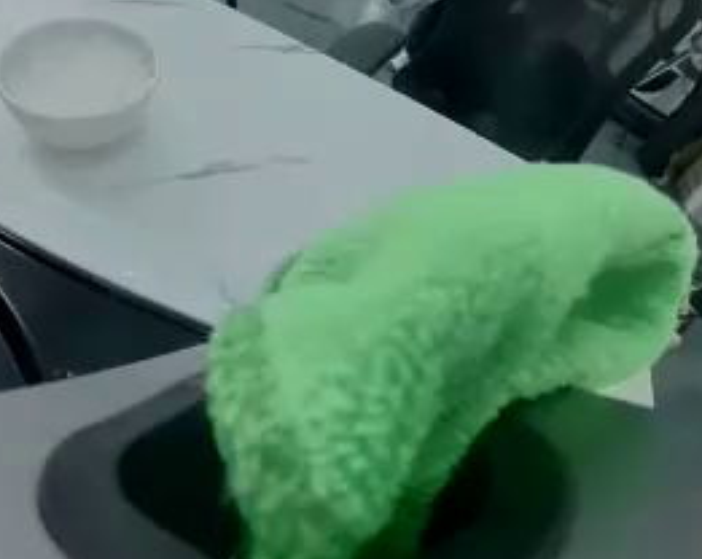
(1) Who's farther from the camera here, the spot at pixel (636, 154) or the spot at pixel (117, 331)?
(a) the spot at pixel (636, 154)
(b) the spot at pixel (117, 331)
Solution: a
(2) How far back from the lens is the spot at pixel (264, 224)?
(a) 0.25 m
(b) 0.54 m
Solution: a
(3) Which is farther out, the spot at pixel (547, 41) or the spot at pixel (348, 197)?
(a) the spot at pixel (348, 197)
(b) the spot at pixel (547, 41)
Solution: b
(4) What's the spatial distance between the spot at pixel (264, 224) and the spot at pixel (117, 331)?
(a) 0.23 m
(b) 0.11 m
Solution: b
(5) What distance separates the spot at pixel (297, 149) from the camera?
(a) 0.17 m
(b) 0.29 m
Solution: b
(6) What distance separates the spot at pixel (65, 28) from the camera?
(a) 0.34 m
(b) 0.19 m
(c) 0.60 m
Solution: b
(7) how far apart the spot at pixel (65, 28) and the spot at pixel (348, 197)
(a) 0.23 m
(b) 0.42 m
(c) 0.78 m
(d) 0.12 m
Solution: a
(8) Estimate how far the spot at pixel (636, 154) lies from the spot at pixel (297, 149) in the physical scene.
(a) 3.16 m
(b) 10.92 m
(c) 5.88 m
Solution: a
